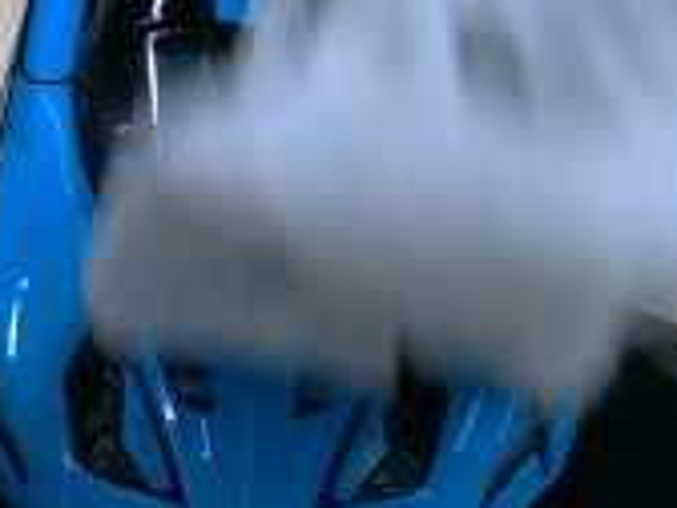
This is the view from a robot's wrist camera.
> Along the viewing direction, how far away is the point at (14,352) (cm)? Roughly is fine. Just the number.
8
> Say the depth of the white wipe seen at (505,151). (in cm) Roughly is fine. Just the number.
6
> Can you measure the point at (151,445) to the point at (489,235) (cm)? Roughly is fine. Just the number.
4
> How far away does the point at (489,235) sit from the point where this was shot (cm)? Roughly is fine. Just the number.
6
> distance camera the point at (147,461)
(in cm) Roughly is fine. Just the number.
8
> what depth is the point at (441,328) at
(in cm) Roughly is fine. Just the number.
6
